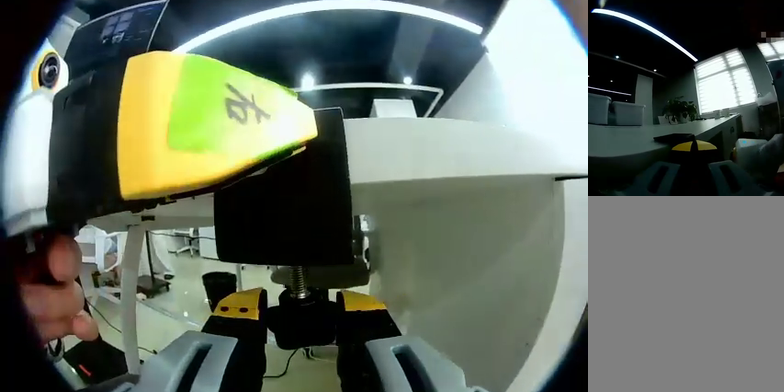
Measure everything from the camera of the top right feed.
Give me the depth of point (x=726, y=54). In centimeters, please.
229.3 cm or so.
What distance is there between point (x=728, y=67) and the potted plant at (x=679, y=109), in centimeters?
That's roughly 207.0 cm.
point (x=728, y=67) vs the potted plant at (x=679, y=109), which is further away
Point (x=728, y=67) is farther.
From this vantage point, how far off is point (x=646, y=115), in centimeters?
I'd say 282.9 cm.
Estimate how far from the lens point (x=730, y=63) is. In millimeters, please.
Looks like 2184 mm.
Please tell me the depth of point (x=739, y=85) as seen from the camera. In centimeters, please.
193.7 cm.
